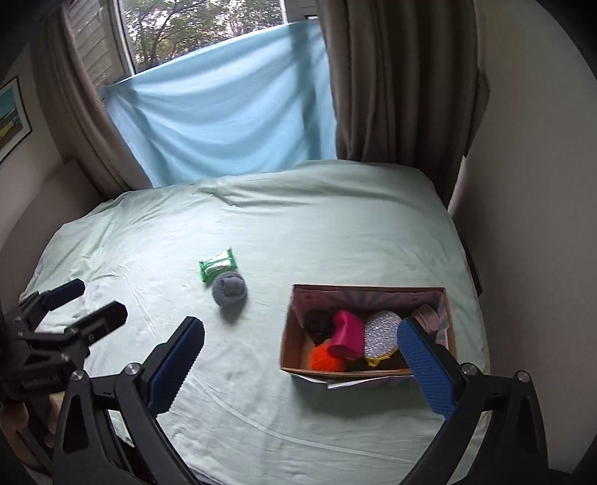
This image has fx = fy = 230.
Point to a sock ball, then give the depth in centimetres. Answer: x=230, y=289, 51 cm
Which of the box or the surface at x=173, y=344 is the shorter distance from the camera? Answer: the surface at x=173, y=344
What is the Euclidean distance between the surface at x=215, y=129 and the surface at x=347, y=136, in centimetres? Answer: 66 cm
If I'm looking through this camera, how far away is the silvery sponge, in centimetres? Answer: 40 cm
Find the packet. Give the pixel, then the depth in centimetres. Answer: x=218, y=264, 60 cm
